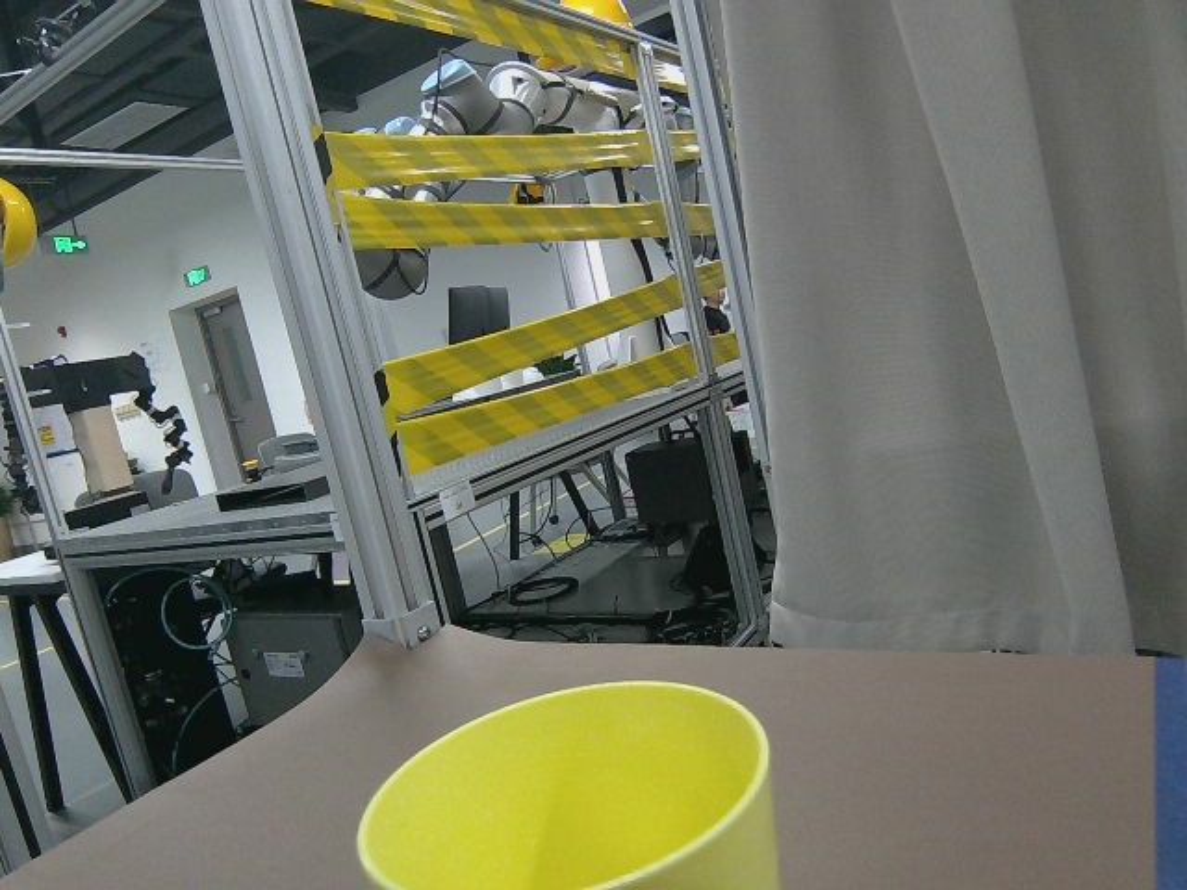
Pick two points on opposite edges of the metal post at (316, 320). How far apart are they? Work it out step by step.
Real span ≈ 4.0 cm
Edges: (287, 328), (356, 311)
Span in the image = √((356 − 287)² + (328 − 311)²) = 71 px
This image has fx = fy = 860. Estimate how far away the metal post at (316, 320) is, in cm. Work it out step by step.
Distance = focal length × real span ÷ span in the image = 860 × 4.0 ÷ 71 = 48.5 cm
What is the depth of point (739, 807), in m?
0.141
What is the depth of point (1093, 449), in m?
0.787
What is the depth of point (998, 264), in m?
0.776
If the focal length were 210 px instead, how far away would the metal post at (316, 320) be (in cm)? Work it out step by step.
Distance = focal length × real span ÷ span in the image = 210 × 4.0 ÷ 71 = 11.8 cm
